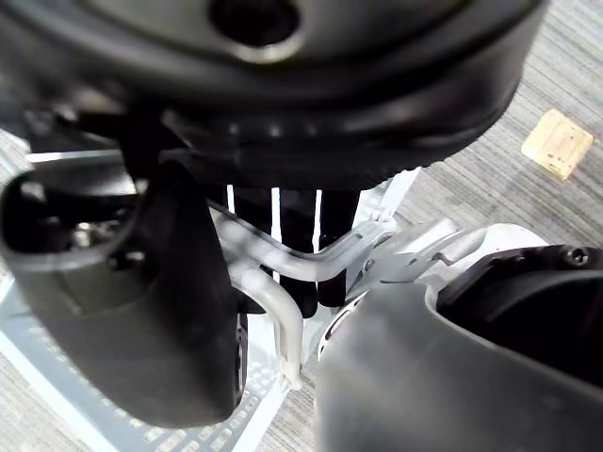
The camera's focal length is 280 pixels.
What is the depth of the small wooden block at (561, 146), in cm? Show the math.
Physical size ≈ 11.4 cm
Edges: (535, 128), (580, 160)
Apparent size = √((580 - 535)² + (160 - 128)²) = 55 px
Depth = focal length · physical size / apparent size = 280 · 11.4 / 55 = 58.0 cm
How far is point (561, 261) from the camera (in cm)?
13.3
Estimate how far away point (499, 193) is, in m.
0.60
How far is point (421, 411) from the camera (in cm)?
7.3
